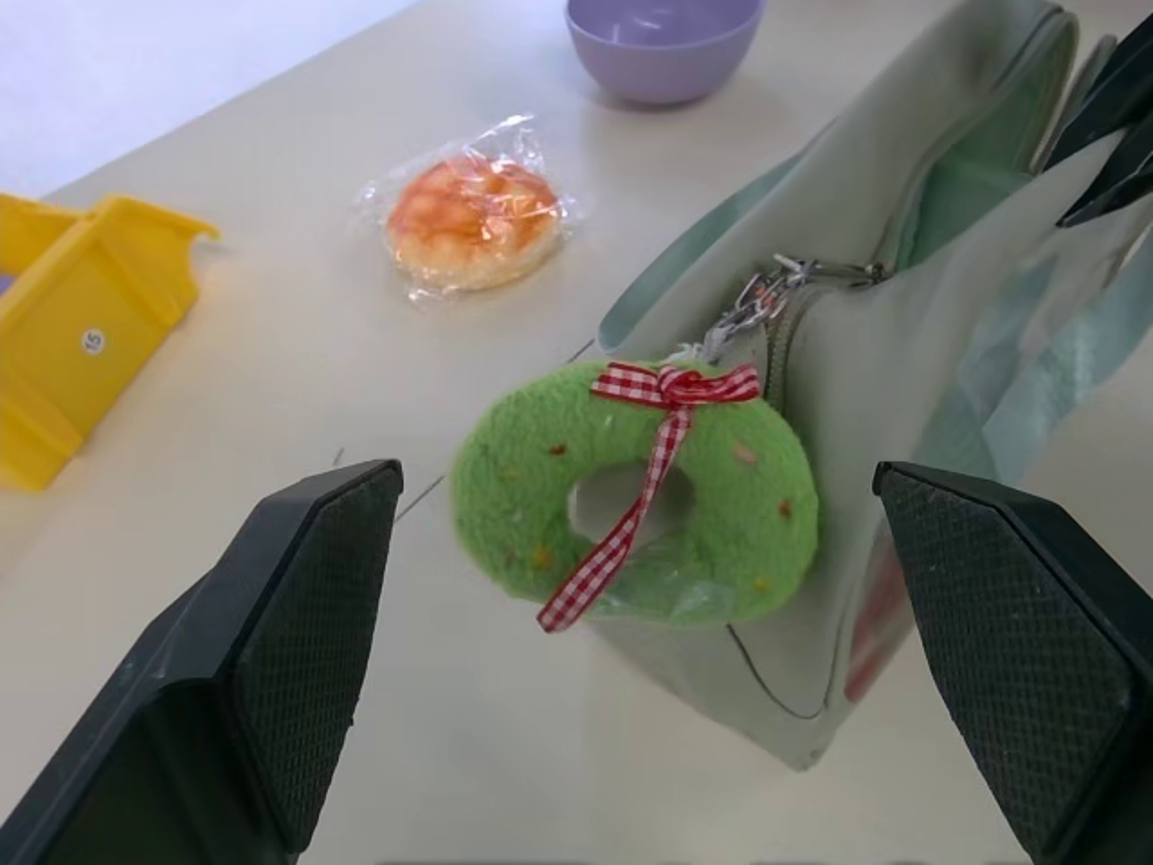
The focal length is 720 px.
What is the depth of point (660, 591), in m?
0.14
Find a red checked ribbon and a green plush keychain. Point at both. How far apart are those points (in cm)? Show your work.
Red checked ribbon: pixel (674, 388), depth ~ 13.0 cm
Green plush keychain: pixel (730, 563), depth ~ 13.7 cm
Gap across the image ~ 3.5 cm
Depth gap = 13.7 - 13.0 = 0.7 cm
Distance = sqrt(gap across the image**2 + depth gap**2) = sqrt(3.5**2 + 0.7**2) = 3.6 cm
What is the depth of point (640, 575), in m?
0.14
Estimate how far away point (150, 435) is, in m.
0.35
